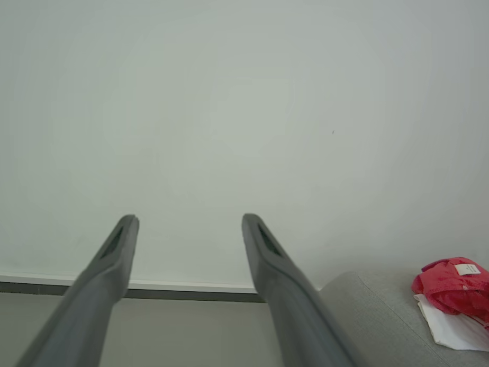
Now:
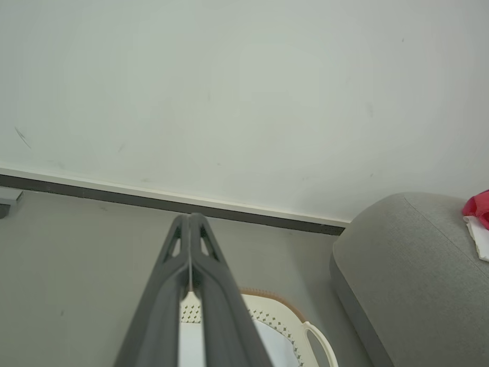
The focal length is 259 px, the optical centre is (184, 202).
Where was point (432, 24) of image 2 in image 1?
[354, 117]
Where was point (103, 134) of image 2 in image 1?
[60, 230]
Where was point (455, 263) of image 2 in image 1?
[415, 349]
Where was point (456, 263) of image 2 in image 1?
[415, 349]
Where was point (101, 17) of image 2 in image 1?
[54, 126]
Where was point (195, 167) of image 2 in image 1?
[157, 253]
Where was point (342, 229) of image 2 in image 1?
hidden
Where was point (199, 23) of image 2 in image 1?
[149, 128]
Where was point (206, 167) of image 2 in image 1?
[168, 252]
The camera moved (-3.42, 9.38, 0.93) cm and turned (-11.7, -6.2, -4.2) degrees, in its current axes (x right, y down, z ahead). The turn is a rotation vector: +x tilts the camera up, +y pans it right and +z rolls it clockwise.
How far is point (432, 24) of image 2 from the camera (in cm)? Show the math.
In image 1: (354, 117)
Lens distortion: too large to triangulate
Depth by eye ≈ 54.2 cm
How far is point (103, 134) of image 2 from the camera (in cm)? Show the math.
In image 1: (60, 230)
Lens distortion: small
Without the rotation = (60, 230) rotated by (11.7, 6.2, 4.2) degrees = (93, 169)
Shift in y = 169 - 134 = 35 px
Pixels from centre = 169 - 202 = -33 px
Depth = (focal length · move down - pixels from centre · move ahead) / shift = (259 · 9.38 - (-33) · 0.93) / 35 = (2429.42 - (-30.69)) / 35 = 2460.11 / 35 = 70.3 cm
